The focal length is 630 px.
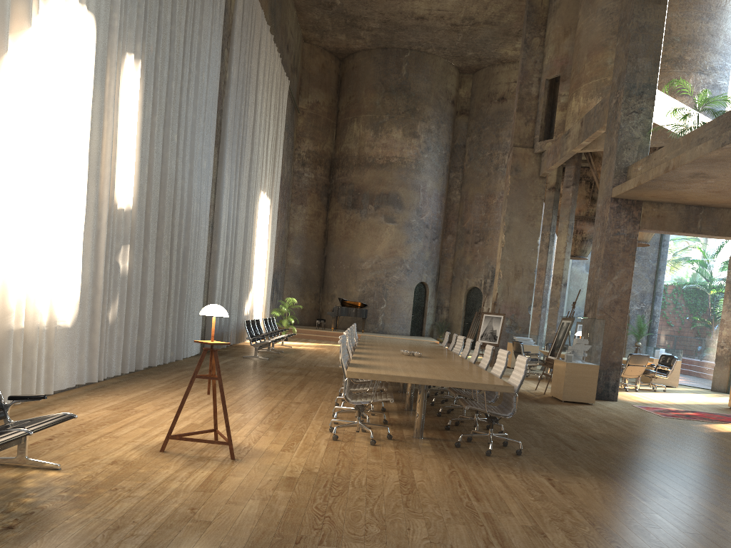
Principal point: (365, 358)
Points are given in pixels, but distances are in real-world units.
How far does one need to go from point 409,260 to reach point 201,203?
14.3 m

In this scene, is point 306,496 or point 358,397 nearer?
point 306,496

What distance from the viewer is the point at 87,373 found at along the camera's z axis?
805cm

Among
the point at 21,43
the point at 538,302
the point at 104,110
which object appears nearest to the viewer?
the point at 21,43

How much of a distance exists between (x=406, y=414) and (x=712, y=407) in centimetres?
790

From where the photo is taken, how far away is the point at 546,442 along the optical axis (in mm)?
7319

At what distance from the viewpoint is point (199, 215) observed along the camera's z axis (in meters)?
12.1

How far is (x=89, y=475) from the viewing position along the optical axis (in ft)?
14.7

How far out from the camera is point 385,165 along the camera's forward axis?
24988 mm

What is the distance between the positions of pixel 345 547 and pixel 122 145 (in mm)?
6951

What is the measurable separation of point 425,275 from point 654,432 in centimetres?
1791

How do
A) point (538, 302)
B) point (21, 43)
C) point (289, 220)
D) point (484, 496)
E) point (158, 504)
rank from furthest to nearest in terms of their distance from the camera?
1. point (289, 220)
2. point (538, 302)
3. point (21, 43)
4. point (484, 496)
5. point (158, 504)

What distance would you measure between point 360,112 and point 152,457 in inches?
899

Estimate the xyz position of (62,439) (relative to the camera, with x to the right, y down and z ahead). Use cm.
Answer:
(-263, 70, 544)

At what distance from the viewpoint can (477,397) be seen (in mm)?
6887

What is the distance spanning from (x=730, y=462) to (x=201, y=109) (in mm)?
10380

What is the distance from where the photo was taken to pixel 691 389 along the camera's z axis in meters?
16.4

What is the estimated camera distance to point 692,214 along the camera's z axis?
38.9ft

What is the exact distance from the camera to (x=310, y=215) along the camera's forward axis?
2597 cm

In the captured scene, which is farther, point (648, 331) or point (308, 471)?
point (648, 331)

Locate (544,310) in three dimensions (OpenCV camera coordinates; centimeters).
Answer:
(570, -156, 2000)

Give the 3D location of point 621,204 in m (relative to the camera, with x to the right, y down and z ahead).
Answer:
(4.84, -2.92, 11.86)

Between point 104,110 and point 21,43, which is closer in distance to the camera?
point 21,43
